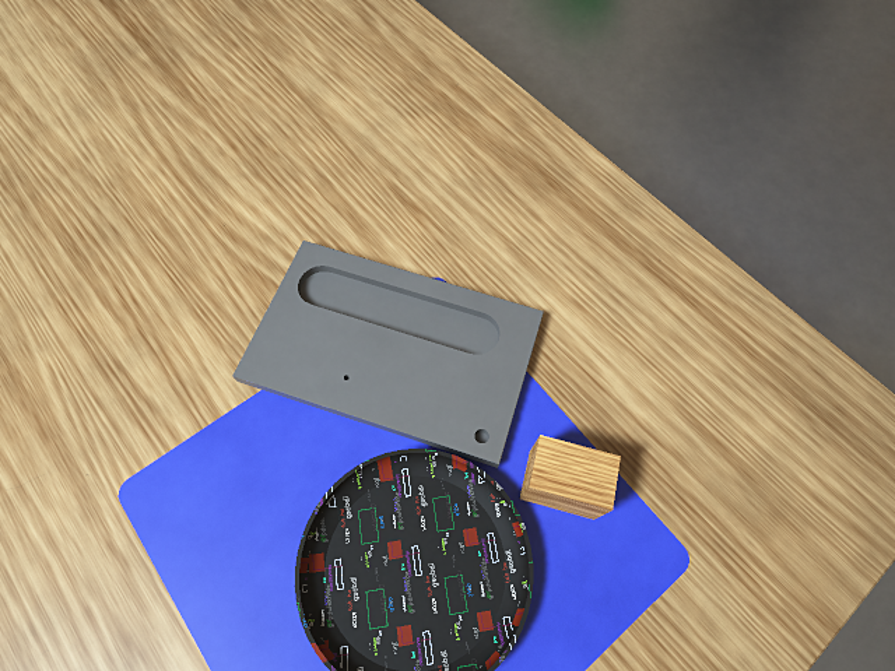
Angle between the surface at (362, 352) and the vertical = 90°
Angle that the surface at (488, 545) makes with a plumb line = 90°
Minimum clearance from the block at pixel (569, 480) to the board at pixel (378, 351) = 2.0 cm
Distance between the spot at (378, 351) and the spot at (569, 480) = 17.7 cm
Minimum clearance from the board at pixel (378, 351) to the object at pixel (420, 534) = 0.7 cm
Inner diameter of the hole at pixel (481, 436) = 1.1 cm
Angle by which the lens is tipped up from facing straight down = 25°
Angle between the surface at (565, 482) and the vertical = 90°
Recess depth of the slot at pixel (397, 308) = 1.0 cm
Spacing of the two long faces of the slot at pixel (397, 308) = 3.9 cm
